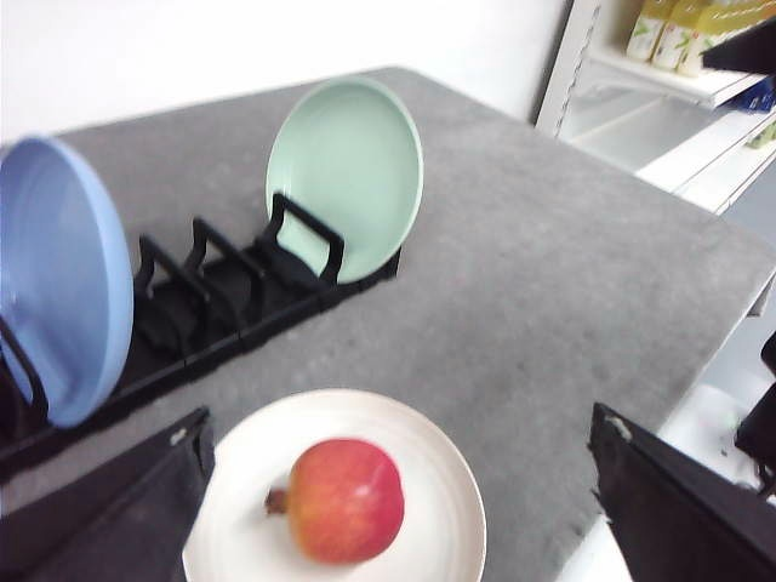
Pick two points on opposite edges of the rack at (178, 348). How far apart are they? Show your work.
True size ≈ 12.9 cm
Opposite edges: (140, 253), (204, 374)
Size in pixels = √((204 - 140)² + (374 - 253)²) = 137 px
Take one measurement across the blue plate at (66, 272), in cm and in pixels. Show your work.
True size ≈ 19.1 cm
Opposite edges: (66, 147), (66, 426)
Size in pixels = 426 - 147 = 279 px
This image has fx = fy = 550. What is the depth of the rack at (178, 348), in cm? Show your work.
Depth = focal length · true size / size in pixels = 550 · 12.9 / 137 = 51.8 cm
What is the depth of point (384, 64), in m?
1.158
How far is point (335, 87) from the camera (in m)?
0.570
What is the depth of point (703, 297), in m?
0.684
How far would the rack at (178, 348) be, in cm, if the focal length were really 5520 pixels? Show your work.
Depth = focal length · true size / size in pixels = 5520 · 12.9 / 137 = 519.8 cm
